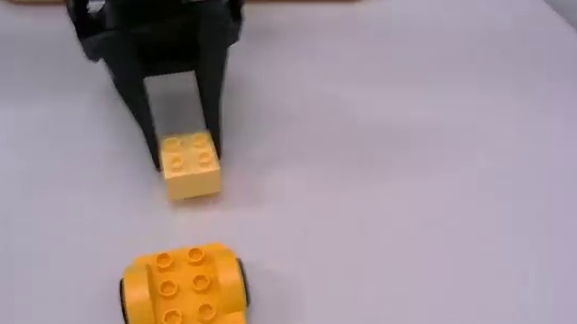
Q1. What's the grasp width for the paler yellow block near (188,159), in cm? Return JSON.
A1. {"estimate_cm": 3}

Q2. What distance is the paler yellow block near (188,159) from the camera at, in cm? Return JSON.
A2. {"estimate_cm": 25}

